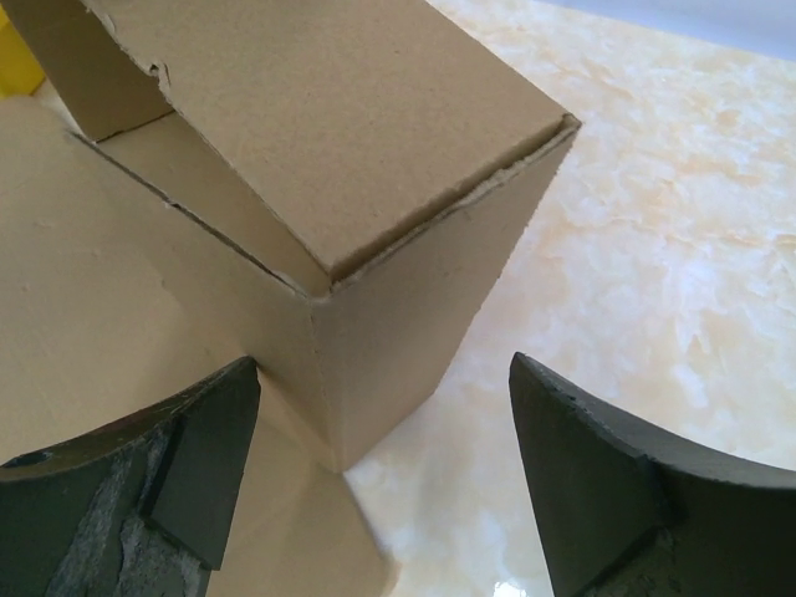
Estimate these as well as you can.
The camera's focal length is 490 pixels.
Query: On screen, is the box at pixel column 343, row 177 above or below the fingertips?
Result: Above
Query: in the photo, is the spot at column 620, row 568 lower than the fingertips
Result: Yes
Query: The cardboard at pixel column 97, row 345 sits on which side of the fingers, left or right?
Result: Left
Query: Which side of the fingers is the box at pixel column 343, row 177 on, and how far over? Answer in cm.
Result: 0.5 cm left
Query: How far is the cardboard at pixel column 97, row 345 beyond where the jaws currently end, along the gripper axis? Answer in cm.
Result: About 6.7 cm
